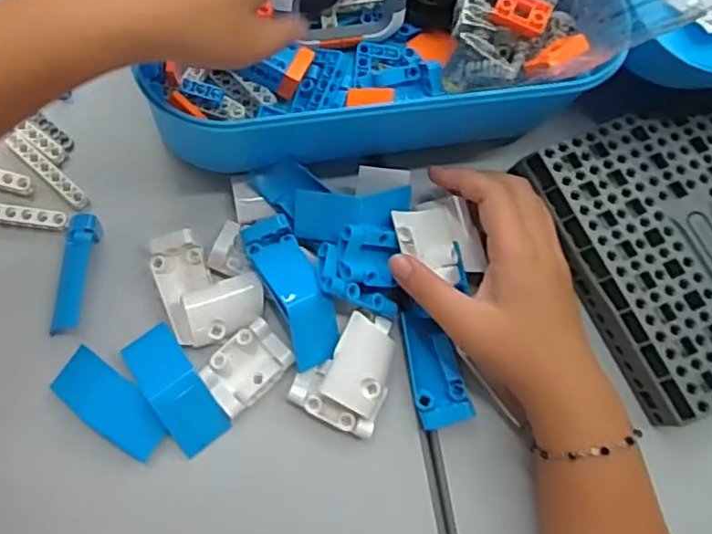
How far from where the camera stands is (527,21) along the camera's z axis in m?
0.388

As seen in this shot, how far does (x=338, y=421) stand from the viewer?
1.244 feet

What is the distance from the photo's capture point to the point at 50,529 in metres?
0.344

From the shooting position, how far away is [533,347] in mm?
358

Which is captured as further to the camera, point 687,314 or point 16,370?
point 687,314

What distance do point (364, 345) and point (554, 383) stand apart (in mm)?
97

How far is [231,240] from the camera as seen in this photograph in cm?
38.5

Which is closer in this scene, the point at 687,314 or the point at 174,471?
the point at 174,471

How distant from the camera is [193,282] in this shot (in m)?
0.384

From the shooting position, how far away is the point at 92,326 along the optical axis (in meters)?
0.377

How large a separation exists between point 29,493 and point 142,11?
0.263m

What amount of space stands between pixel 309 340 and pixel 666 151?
0.253 metres

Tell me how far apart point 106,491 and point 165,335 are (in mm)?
88

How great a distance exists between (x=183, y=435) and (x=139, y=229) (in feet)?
0.422

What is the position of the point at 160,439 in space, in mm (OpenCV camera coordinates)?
(-110, 94, 360)

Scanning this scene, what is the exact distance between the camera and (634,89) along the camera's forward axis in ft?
1.422

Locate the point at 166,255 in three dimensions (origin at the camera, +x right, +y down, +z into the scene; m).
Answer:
(-0.115, -0.007, 0.380)

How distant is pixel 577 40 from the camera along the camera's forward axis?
1.248 feet

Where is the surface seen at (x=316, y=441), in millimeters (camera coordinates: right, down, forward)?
(-26, 98, 389)

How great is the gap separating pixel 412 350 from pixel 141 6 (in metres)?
0.247

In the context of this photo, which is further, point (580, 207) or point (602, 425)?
point (580, 207)
